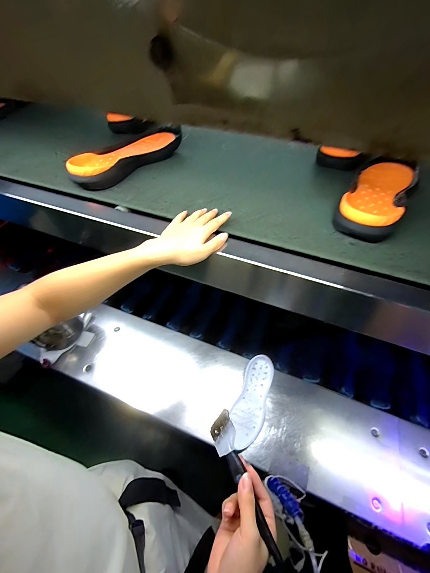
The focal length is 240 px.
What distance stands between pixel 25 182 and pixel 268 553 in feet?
2.479

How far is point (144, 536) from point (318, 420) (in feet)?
1.493

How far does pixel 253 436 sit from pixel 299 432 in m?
0.118

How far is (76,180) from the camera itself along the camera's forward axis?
0.496m

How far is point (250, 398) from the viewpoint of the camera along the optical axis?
0.617m

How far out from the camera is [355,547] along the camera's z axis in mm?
552

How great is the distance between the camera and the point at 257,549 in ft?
0.837

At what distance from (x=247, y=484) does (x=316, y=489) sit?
0.375 metres

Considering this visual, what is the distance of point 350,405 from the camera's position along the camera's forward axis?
2.022 feet

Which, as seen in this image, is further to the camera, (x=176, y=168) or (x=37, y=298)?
(x=176, y=168)

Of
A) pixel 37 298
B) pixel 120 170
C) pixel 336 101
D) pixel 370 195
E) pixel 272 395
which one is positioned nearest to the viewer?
pixel 336 101

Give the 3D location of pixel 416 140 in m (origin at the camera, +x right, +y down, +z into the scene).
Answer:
(0.097, -0.070, 0.114)

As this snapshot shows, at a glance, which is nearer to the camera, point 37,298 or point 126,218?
point 37,298

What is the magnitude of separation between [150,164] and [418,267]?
57.9 centimetres

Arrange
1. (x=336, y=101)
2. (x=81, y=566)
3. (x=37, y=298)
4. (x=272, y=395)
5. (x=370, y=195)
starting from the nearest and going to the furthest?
1. (x=336, y=101)
2. (x=81, y=566)
3. (x=37, y=298)
4. (x=370, y=195)
5. (x=272, y=395)

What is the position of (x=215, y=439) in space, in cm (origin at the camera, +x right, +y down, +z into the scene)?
(0.1, 21.9, 33.7)

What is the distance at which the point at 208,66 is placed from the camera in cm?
13.6

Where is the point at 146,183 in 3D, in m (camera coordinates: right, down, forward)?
(-0.150, -0.226, 0.518)

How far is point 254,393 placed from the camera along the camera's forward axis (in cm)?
62.3

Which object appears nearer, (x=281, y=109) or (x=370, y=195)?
(x=281, y=109)

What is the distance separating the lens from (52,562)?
15.7 centimetres

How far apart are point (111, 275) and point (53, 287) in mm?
74

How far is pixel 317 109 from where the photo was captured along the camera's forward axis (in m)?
0.114
